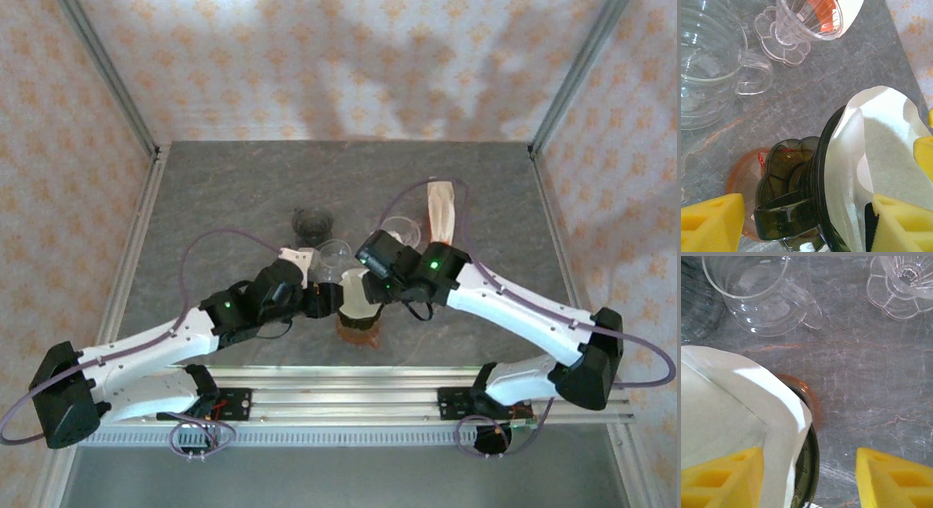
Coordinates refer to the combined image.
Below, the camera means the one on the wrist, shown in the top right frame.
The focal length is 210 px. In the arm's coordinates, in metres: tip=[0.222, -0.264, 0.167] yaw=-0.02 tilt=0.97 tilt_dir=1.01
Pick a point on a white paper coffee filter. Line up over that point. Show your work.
White paper coffee filter: at (879, 153)
Where the gripper would land: (800, 203)
Offset right in the image ≈ 0.073 m
Offset up in the image ≈ 0.031 m
Image right, in the arm's axes = (cos(yaw), sin(yaw)) = (cos(-0.02), sin(-0.02)) = (1.000, -0.020)
Image up, in the arm's axes = (-sin(yaw), cos(yaw)) = (0.020, 1.000)
Move = offset right * image right + offset up * image up = 0.073 * (1.000, -0.020) + 0.031 * (0.020, 1.000) = (0.074, 0.030) m
Goal = tip + move = (0.222, -0.264) + (0.074, 0.030) = (0.296, -0.234) m
Length of the move = sqrt(0.074^2 + 0.030^2) = 0.080 m
Lined up before the move (within 0.02 m)? 0.080 >= 0.02, so no
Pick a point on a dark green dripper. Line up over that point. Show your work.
Dark green dripper: at (790, 209)
Where the gripper would land: (800, 203)
Offset right in the image ≈ -0.007 m
Offset up in the image ≈ -0.003 m
Image right, in the arm's axes = (cos(yaw), sin(yaw)) = (cos(-0.02), sin(-0.02)) = (1.000, -0.020)
Image up, in the arm's axes = (-sin(yaw), cos(yaw)) = (0.020, 1.000)
Move = offset right * image right + offset up * image up = -0.007 * (1.000, -0.020) + (-0.003) * (0.020, 1.000) = (-0.007, -0.003) m
Goal = tip + move = (0.222, -0.264) + (-0.007, -0.003) = (0.215, -0.267) m
Length of the move = sqrt((-0.007)^2 + (-0.003)^2) = 0.008 m
Lined up before the move (within 0.02 m)? 0.008 < 0.02, so yes
